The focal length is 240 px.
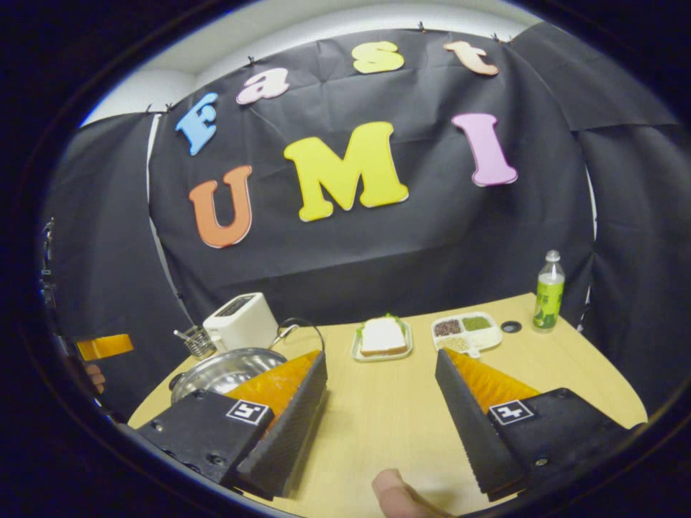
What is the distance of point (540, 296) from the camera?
36.1cm

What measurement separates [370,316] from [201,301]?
2.330ft

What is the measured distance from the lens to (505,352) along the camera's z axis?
36.9 centimetres

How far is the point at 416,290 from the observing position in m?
0.762

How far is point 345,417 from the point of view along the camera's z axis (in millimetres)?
333

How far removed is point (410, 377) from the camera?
407mm

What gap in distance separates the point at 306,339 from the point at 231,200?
622 millimetres

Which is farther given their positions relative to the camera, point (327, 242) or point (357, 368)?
point (327, 242)

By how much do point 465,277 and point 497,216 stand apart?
268 mm

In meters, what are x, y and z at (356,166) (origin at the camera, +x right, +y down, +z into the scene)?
(0.028, -0.342, 0.703)

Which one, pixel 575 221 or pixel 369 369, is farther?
pixel 575 221

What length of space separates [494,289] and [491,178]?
45.4cm

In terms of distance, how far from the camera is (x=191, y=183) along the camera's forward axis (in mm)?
745

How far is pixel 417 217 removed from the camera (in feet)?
2.312

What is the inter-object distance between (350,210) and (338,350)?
484mm

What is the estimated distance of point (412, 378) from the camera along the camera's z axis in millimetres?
404

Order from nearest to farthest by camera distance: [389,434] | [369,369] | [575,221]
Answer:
[389,434]
[369,369]
[575,221]

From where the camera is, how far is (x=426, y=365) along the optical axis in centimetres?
43.1

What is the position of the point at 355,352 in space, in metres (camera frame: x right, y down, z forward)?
(0.018, 0.267, 0.539)

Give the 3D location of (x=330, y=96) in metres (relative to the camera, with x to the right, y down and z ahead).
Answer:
(-0.087, -0.673, 0.654)

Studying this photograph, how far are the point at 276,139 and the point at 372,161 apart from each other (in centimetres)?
37.2

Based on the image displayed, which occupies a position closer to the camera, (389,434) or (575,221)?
(389,434)

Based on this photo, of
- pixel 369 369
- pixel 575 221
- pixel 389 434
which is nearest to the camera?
pixel 389 434
